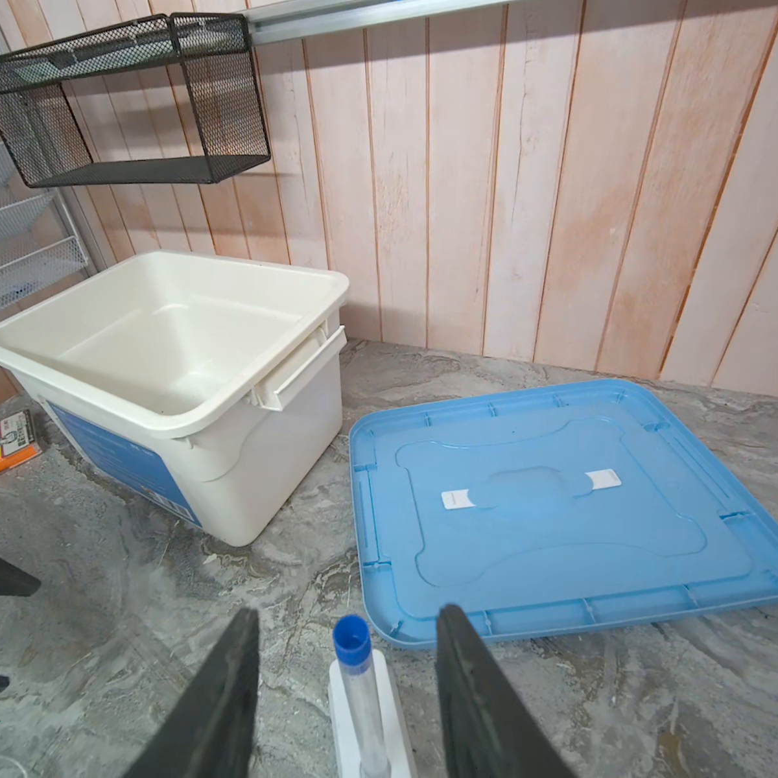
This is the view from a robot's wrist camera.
How far to go forward till I'm level with the blue-capped tube located at [353, 636]?
About 5.7 cm along the axis.
How far left/right must the TCP travel to sit in line with the blue-capped tube located at [353, 636]?
About 0.5 cm right.
Vertically, in the gripper's view, how far is the blue-capped tube located at [353, 636] from the jaws' center line?
Roughly 8.6 cm down.
